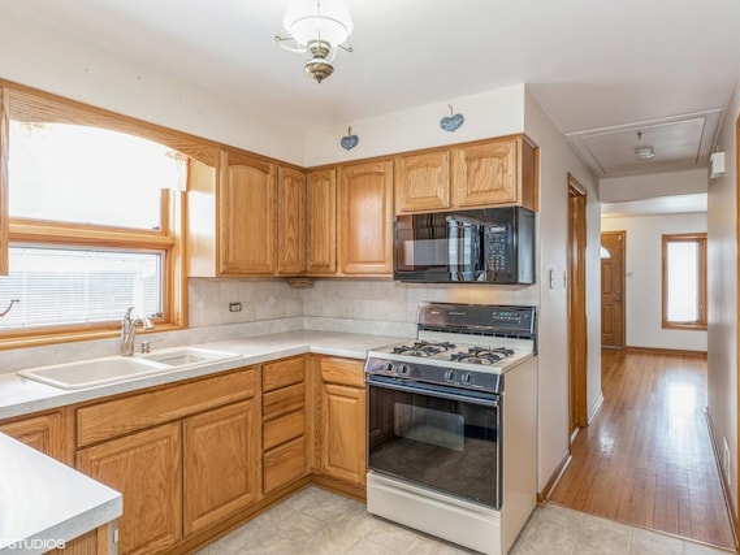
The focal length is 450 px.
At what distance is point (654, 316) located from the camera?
24.5ft

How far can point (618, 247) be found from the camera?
304 inches

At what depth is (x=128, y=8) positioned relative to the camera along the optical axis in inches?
71.1

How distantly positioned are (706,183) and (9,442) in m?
5.16

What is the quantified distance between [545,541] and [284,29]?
2619 mm

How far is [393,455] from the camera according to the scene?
2.42m

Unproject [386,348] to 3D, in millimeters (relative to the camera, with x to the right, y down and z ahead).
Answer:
(99, 413, 2609)

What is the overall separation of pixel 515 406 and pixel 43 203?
2.55m

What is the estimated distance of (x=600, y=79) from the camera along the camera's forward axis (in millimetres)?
2397

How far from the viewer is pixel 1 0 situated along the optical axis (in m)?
1.76

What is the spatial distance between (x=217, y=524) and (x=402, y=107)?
8.45 ft

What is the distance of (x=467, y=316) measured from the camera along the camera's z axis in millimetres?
2777

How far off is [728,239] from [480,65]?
5.47ft

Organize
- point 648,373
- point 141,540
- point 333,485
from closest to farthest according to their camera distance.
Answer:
point 141,540 → point 333,485 → point 648,373

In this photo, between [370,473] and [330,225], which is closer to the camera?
[370,473]

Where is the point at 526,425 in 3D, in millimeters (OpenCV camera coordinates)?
(842, 798, 2421)

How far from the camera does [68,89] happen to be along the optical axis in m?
2.02

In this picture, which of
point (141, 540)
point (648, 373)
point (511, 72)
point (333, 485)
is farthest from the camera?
point (648, 373)

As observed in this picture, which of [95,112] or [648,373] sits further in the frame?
[648,373]

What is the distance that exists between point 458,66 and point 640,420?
3713 mm

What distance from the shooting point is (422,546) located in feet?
7.38

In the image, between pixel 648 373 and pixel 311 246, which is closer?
pixel 311 246

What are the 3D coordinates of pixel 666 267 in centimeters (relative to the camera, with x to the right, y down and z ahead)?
(489, -17, 739)
